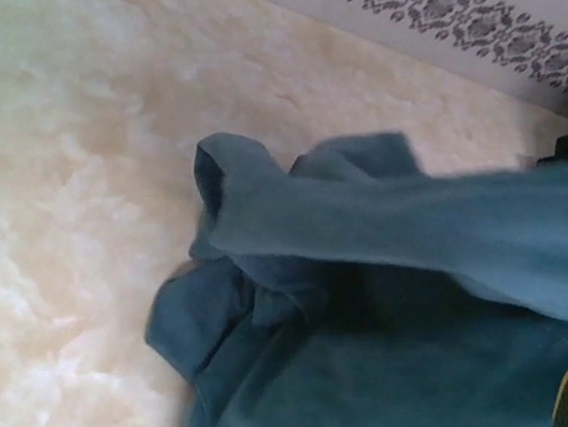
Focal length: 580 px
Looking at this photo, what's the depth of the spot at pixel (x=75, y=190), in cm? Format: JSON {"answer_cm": 38.6}
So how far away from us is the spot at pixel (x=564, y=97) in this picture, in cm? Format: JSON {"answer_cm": 71.1}
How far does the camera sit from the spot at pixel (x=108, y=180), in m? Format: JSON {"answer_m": 0.401}
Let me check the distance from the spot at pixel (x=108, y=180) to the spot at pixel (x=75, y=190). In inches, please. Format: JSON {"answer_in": 1.0}
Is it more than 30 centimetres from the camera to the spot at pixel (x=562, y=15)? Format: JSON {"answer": true}
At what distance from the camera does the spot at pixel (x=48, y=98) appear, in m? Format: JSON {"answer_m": 0.403}
